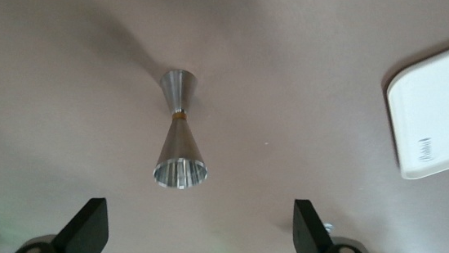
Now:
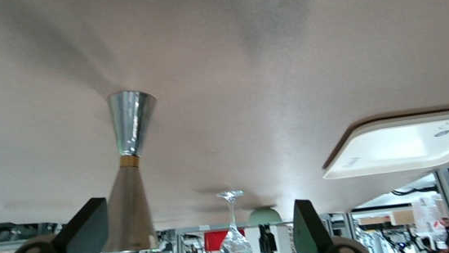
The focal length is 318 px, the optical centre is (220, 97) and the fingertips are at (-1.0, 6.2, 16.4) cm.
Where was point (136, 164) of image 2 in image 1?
[184, 117]
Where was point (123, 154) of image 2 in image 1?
[174, 112]
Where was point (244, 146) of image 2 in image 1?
[294, 134]
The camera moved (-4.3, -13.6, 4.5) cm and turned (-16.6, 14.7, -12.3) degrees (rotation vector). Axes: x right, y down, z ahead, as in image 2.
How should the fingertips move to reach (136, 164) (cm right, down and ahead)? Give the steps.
Match in image 1: (184, 117)
Lens distortion: small
With the camera's turn undone = (184, 117) rotated by (16.6, -14.7, 12.3) degrees = (101, 3)
Parallax in y = 3 - 164 = -161 px
Pixels from centre = 3 - 97 = -94 px
Depth = (focal length * move down - pixels from centre * move ahead) / parallax = (318 * (-13.6) - (-94) * 4.5) / (-161) = (-4324.8 - (-423)) / (-161) = -3901.8 / (-161) = 24.2 cm
Right of the camera = (x - centre x) * depth / focal length = (136 - 220) * 24.2 / 318 = -6.4 cm
Down from the camera = (y - centre y) * depth / focal length = (164 - 97) * 24.2 / 318 = 5.1 cm
Offset = (right, down, depth) - fingertips = (-6.4, 5.1, 24.2) - (-1.0, 6.2, 16.4) = (-5.4, -1.1, 7.8) cm
Between the fingers? no
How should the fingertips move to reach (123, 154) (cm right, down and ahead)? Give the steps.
Match in image 1: (174, 112)
Lens distortion: small
With the camera's turn undone = (174, 112) rotated by (16.6, -14.7, 12.3) degrees = (90, -5)
Parallax in y = -5 - 154 = -159 px
Pixels from centre = -5 - 97 = -102 px
Depth = (focal length * move down - pixels from centre * move ahead) / parallax = (318 * (-13.6) - (-102) * 4.5) / (-159) = (-4324.8 - (-459)) / (-159) = -3865.8 / (-159) = 24.3 cm
Right of the camera = (x - centre x) * depth / focal length = (123 - 220) * 24.3 / 318 = -7.4 cm
Down from the camera = (y - centre y) * depth / focal length = (154 - 97) * 24.3 / 318 = 4.4 cm
Offset = (right, down, depth) - fingertips = (-7.4, 4.4, 24.3) - (-1.0, 6.2, 16.4) = (-6.4, -1.8, 7.9) cm
Between the fingers? no
